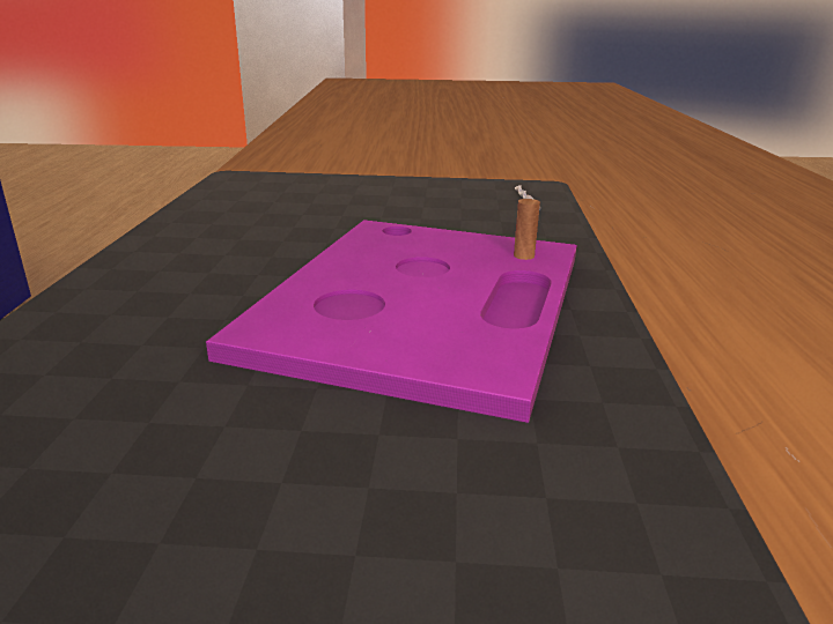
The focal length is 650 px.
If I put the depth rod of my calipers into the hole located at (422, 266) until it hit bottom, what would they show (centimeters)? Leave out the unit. 0.3
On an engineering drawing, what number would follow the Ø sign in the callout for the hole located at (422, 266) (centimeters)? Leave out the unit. 3.6
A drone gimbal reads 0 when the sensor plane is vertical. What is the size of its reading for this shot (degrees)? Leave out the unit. 26
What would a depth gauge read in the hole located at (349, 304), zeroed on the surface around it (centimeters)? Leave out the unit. 0.3
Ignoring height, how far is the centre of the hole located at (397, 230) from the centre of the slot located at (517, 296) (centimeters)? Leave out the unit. 14.1
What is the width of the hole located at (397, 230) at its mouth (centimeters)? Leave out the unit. 2.2
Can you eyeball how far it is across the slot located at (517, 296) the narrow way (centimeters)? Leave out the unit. 3.3
